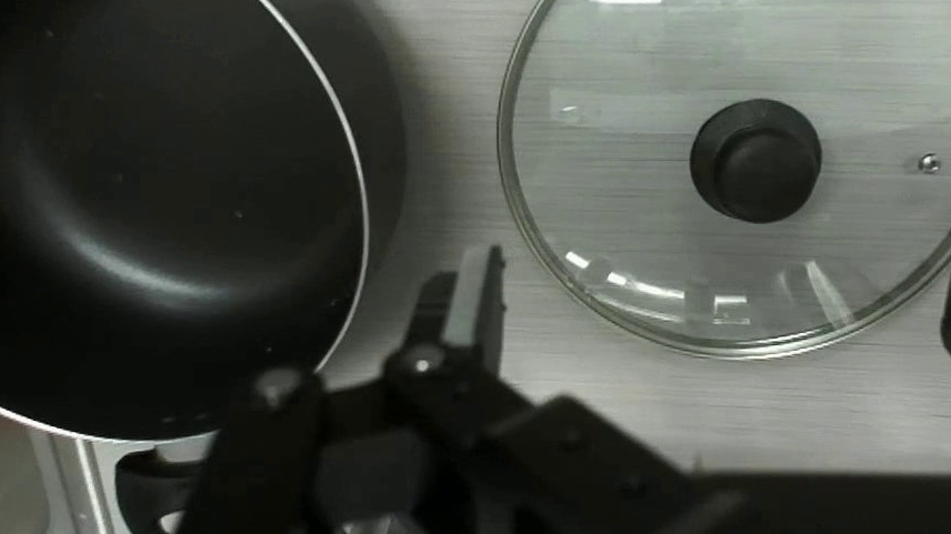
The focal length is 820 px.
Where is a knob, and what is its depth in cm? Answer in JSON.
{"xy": [757, 163], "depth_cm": 35.5}
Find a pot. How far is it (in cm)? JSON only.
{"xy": [134, 116], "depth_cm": 43.5}
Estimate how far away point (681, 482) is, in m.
0.088
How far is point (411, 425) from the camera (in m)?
0.112
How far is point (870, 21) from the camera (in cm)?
38.3
